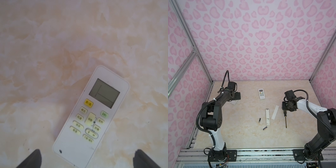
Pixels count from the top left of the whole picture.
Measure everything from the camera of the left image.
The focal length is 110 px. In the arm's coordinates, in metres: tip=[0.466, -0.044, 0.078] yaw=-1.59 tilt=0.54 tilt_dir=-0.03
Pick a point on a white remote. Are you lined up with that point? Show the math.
White remote: pixel (91, 117)
Going straight down, the gripper lands at: (86, 138)
Error right in the picture ≈ 0.007 m
Error up in the picture ≈ 0.026 m
Picture right, in the arm's axes = (cos(yaw), sin(yaw)) = (cos(-1.59), sin(-1.59)) = (-0.019, -1.000)
Picture up, in the arm's axes = (-sin(yaw), cos(yaw)) = (1.000, -0.019)
Move = error right * picture right + error up * picture up = 0.007 * (-0.019, -1.000) + 0.026 * (1.000, -0.019) = (0.026, -0.007) m
Target = tip + move = (0.466, -0.044) + (0.026, -0.007) = (0.492, -0.051) m
Distance to move = sqrt(0.026^2 + (-0.007)^2) = 0.027 m
Lined up (within 0.02 m)? 0.027 >= 0.02, so no
